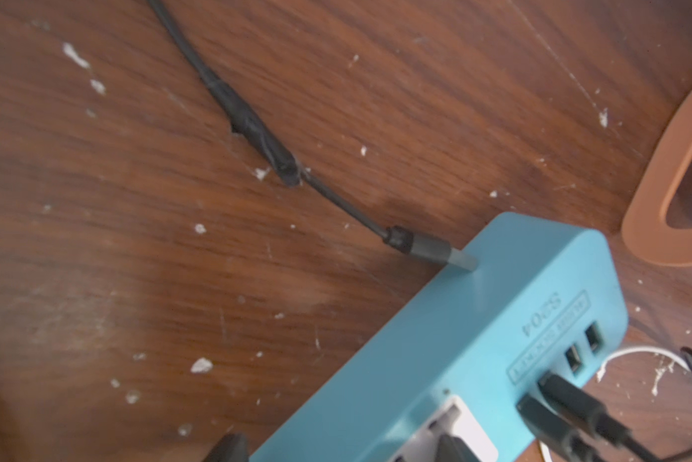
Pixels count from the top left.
Aiming the tool tip at the power strip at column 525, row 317 without moving forward requires 5.4 cm right and 2.6 cm up.
